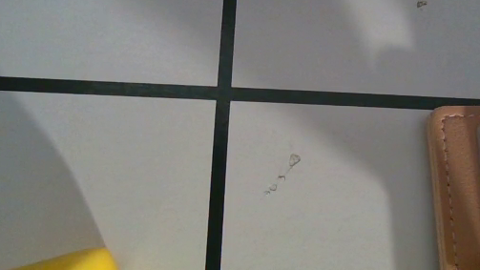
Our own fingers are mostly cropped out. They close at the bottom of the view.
1. To center the open card holder @ (456, 215) on the gripper's axis, what sideways and vertical motion is required in millimetres? Leave out the unit. Count right and down as positive.
+41, -8
2. What distance is the open card holder @ (456, 215) from the camera at in millimetres? Leave out the unit.
99
